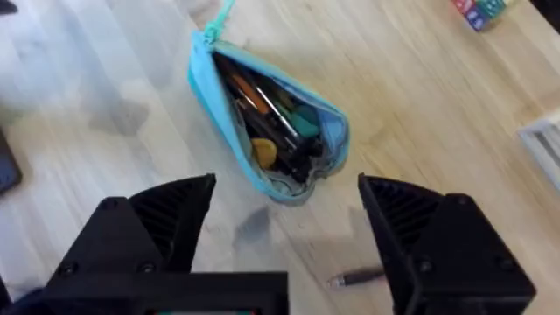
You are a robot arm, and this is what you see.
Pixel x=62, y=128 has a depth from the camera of 0.42 m.
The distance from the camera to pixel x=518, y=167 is 0.40 m.
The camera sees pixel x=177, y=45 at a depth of 0.44 m.
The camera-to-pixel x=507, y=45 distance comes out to 0.43 m.
